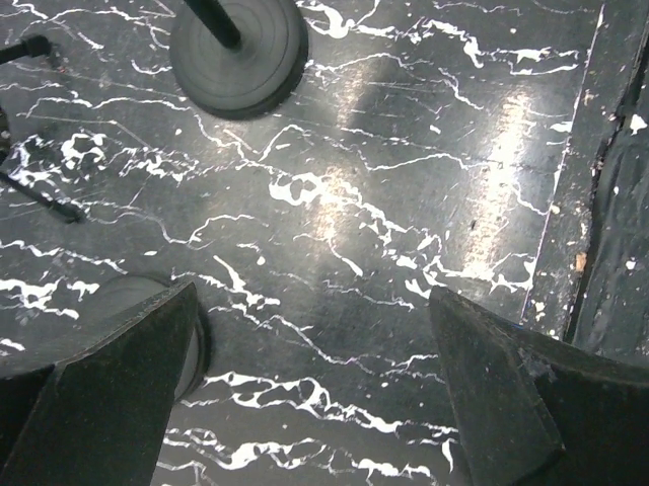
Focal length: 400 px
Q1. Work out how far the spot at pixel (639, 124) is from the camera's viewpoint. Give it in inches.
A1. 10.6 in, roughly.

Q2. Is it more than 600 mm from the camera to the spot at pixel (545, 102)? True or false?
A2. False.

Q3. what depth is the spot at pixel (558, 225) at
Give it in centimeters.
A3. Close to 27.9 cm.

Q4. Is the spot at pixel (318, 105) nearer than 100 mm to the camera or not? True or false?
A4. False.

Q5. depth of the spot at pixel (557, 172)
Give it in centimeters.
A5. It's about 27.6 cm away.

